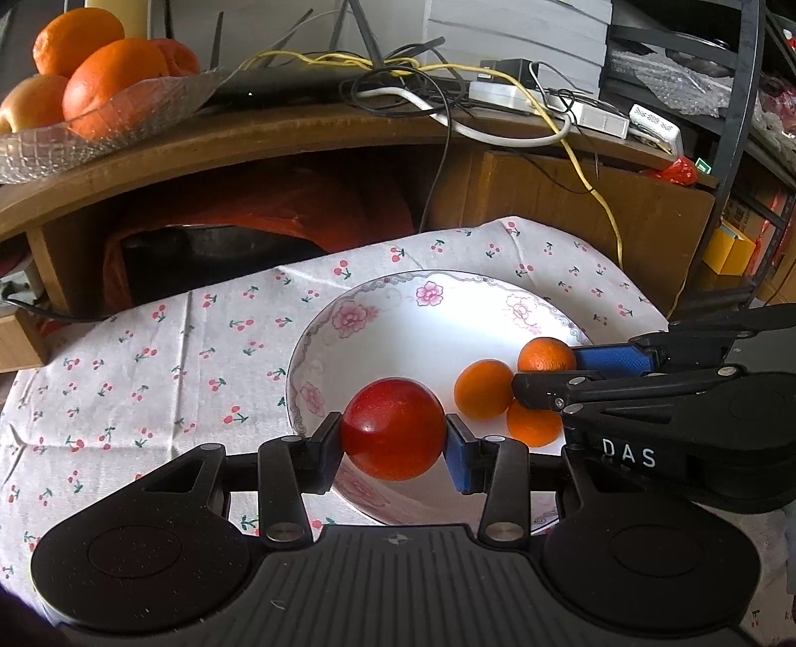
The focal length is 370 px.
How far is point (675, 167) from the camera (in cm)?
33.7
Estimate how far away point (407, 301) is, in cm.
25.3
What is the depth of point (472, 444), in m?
0.110
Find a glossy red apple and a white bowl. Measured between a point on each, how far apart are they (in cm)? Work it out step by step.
Glossy red apple: pixel (393, 428), depth ≈ 12.5 cm
White bowl: pixel (398, 319), depth ≈ 24.8 cm
Difference across the image ≈ 4.3 cm
Depth difference = 24.8 - 12.5 = 12.3 cm
Straight-line distance = √(difference across the image² + depth difference²) = √(4.3² + 12.3²) = 13.0 cm
